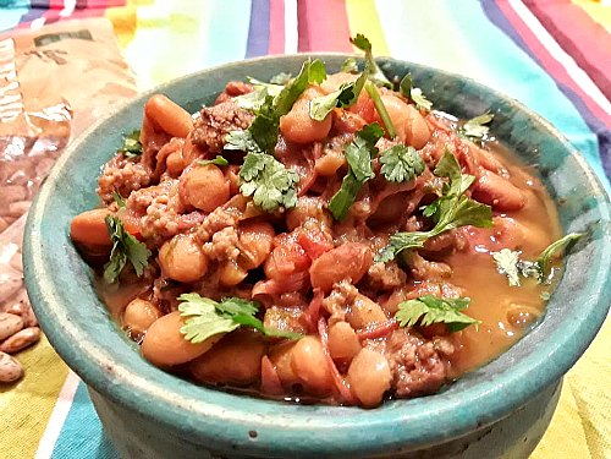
In the real scene, the cilantro stem near column 380, row 108 and the pinto bean near column 172, row 342 are separated by 7 cm, point to point.
The z-distance from the camera to the cilantro stem near column 380, row 108 is 27 cm.
In camera coordinates, the cilantro sprig near column 221, row 317 has a depth of 24 cm.
In camera coordinates, the pinto bean near column 172, row 342 has a depth of 24 cm.
From where the picture was taken, the spot at pixel column 428, row 220 is about 27 cm away.
From the spot at pixel column 281, row 267 to the cilantro sprig near column 221, row 317 it is 2 cm.
